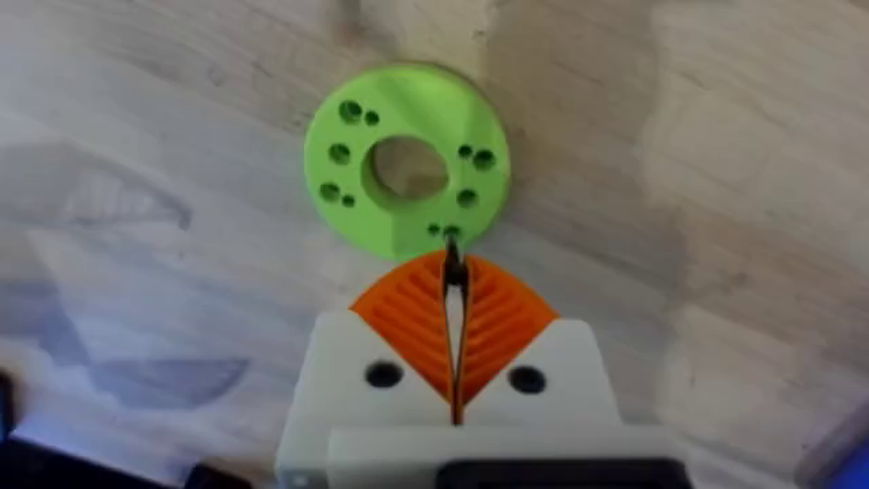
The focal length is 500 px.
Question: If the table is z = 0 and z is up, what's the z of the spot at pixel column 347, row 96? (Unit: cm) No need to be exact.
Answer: 2 cm.

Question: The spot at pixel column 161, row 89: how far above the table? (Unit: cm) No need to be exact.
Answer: 0 cm.

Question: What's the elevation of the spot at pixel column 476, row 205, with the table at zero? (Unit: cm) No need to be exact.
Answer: 2 cm.

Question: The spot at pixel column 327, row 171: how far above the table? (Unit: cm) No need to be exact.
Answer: 2 cm.

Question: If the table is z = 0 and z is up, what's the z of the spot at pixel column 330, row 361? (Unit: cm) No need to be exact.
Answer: 14 cm.

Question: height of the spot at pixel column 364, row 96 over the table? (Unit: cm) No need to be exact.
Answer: 2 cm.

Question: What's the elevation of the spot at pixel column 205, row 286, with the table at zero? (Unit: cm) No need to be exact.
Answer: 0 cm.

